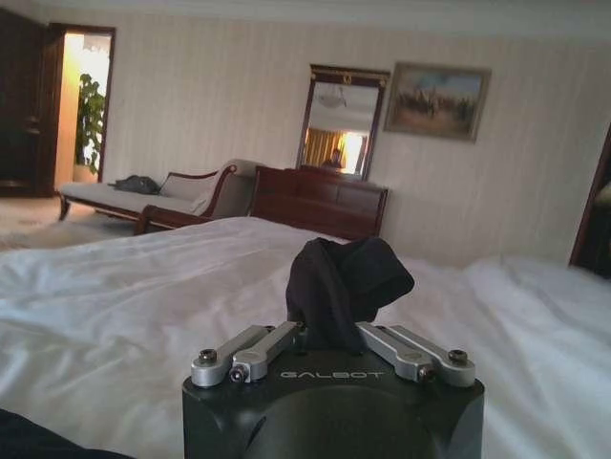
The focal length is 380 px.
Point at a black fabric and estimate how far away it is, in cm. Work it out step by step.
Pixel: (136, 184)
Opposite edges: (116, 181), (158, 187)
Size in pixels = sqrt((158 - 116)^2 + (187 - 181)^2) = 42 px
Physical size ≈ 43.8 cm
Distance = focal length * physical size / size in pixels = 380 * 43.8 / 42 = 396.3 cm
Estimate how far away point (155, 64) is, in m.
4.058
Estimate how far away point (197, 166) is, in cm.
401.7
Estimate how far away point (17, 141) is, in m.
4.259
